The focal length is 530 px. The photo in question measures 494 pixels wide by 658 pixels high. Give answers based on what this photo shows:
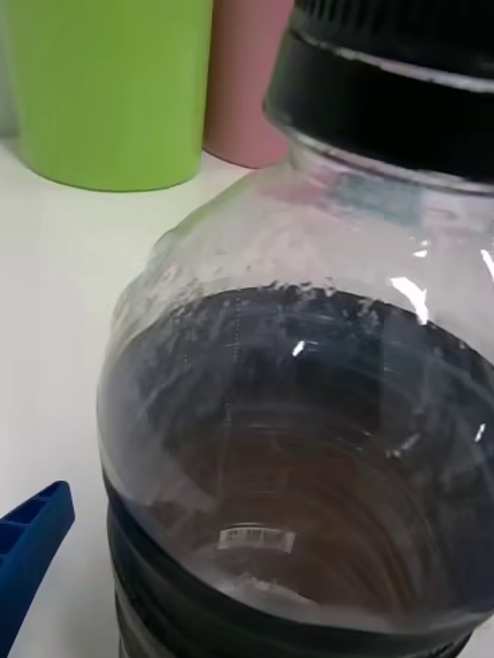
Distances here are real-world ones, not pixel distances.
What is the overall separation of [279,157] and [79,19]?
0.202 metres

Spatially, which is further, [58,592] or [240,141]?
[240,141]

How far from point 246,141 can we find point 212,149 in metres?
0.041

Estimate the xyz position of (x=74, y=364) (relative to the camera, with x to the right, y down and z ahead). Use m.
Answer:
(-0.080, 0.017, 0.251)

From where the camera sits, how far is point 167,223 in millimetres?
384

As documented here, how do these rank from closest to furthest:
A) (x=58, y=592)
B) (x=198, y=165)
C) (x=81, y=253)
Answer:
(x=58, y=592)
(x=81, y=253)
(x=198, y=165)

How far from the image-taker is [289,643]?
6.3cm

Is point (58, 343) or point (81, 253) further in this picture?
point (81, 253)

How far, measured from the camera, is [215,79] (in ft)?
1.552

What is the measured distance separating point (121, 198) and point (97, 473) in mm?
264

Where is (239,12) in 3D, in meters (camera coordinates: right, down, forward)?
(-0.006, -0.255, 0.431)

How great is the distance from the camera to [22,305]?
0.936 feet

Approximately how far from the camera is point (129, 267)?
1.073 feet

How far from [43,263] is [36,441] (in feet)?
0.470

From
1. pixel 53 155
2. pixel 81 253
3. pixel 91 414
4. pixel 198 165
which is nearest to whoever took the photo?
pixel 91 414

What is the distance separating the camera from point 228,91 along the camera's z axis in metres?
0.470

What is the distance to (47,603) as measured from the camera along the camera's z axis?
16.3cm

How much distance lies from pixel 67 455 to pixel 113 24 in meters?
0.287

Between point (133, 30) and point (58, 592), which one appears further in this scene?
point (133, 30)

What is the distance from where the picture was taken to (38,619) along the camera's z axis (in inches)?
6.28

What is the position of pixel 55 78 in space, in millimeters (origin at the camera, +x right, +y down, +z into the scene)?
(-131, -172, 373)

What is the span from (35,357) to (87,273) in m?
0.081

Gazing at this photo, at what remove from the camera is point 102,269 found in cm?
32.3
